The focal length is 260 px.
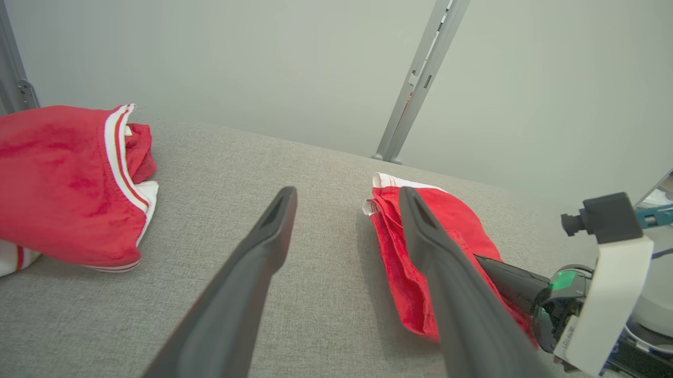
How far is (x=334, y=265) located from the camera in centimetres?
25.1

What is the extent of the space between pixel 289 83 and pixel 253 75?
0.09 meters

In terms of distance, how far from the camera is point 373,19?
1.956 ft

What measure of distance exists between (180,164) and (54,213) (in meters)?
0.15

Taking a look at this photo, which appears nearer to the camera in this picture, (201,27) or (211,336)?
(211,336)

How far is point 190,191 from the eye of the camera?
281 mm

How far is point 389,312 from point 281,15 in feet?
2.09

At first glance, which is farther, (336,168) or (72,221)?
(336,168)

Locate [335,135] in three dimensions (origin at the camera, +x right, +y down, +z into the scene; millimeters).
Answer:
(-1, -133, 759)

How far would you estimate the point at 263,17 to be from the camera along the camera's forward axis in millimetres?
581

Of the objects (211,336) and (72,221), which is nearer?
(211,336)

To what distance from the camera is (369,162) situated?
0.47 meters

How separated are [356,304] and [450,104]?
0.67 meters

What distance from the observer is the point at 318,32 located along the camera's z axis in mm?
605

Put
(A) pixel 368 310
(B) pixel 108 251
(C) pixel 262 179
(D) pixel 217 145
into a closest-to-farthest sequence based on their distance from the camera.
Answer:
1. (B) pixel 108 251
2. (A) pixel 368 310
3. (C) pixel 262 179
4. (D) pixel 217 145

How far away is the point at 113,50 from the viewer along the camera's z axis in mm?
597

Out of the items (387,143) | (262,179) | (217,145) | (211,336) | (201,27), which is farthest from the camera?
(387,143)

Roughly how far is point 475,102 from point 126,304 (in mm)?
835

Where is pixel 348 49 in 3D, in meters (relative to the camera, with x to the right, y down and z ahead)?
(0.031, -0.326, 0.630)

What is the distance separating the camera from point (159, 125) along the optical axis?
389 millimetres

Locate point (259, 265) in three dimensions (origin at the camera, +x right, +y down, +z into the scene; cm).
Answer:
(-2.1, 2.3, 7.0)

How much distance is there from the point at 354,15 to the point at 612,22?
0.68 meters

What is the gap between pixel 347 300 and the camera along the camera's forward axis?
0.23m
